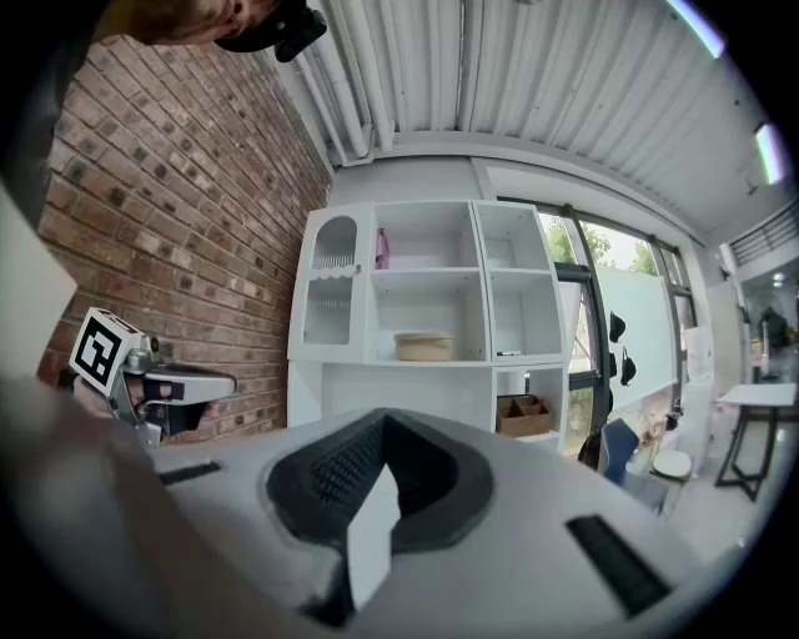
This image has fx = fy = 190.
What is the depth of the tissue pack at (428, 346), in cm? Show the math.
Real span ≈ 20.1 cm
Edges: (395, 346), (452, 346)
Span in pixels = 452 - 395 = 57 px
Distance from the camera = focal length * real span / span in pixels = 190 * 20.1 / 57 = 67.0 cm
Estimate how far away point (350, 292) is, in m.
0.648
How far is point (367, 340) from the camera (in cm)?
62.4
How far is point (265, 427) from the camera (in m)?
0.606
